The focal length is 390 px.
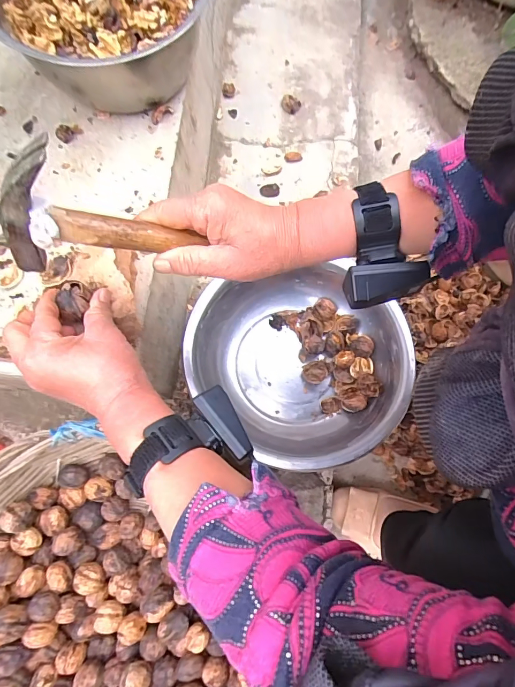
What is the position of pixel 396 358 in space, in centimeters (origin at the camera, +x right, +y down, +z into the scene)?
(20.4, 2.2, 53.8)

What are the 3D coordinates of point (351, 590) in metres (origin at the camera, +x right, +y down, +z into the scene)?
(0.051, 0.132, 0.200)

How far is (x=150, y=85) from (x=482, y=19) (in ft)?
2.508

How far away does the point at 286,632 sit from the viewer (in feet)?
0.660

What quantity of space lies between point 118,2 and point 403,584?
60.2 centimetres

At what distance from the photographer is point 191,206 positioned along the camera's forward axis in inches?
11.92

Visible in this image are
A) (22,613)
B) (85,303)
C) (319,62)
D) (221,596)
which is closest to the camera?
(221,596)

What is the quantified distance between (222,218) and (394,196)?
13.7cm

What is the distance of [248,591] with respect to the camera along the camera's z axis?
222 millimetres

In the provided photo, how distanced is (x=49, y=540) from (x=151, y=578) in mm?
141

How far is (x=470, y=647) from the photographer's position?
14.3cm

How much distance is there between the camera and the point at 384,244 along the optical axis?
31.4 centimetres

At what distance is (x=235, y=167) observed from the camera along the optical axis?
2.303 feet

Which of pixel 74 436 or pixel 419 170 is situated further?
pixel 74 436

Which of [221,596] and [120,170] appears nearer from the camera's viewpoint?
[221,596]

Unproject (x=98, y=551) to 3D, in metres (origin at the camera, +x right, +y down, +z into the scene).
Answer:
(-0.197, 0.267, 0.519)

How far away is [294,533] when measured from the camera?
250 millimetres

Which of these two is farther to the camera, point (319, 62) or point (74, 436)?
point (319, 62)

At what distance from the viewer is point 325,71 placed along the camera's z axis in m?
0.771

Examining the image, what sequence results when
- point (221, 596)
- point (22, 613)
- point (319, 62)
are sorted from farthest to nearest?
point (319, 62) → point (22, 613) → point (221, 596)

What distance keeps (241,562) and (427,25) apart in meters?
1.008

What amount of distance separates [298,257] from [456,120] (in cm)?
70.7

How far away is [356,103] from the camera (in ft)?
2.468
